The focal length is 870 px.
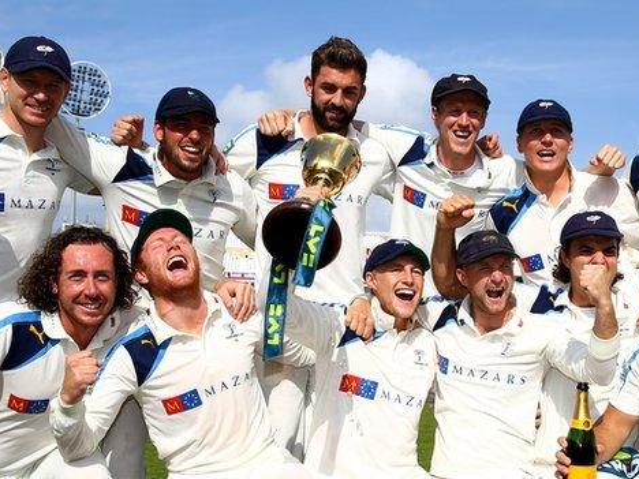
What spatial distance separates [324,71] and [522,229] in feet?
5.35

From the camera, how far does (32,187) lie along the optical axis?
5016 mm

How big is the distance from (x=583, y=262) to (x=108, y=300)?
2678mm

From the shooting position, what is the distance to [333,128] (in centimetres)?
554

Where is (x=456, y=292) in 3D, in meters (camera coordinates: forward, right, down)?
(5.43, 0.86, 0.33)

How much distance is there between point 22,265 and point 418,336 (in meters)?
2.32

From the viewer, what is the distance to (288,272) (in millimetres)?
4418

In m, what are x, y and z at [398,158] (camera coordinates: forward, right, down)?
(5.90, 0.54, -0.55)

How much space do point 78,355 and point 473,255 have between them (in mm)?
2253

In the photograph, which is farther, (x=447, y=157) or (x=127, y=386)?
(x=447, y=157)

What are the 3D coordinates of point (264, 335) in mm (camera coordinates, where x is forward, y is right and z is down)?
(4519, -288, 498)

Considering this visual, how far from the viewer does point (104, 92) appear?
29547mm

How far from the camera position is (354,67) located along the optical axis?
5.47 metres

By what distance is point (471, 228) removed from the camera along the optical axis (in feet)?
18.9

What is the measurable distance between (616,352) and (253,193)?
240cm

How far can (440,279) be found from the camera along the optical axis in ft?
17.4

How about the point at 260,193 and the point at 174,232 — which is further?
the point at 260,193

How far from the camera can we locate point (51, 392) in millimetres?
4376

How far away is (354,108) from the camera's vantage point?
5594mm

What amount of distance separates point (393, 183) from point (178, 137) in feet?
5.33
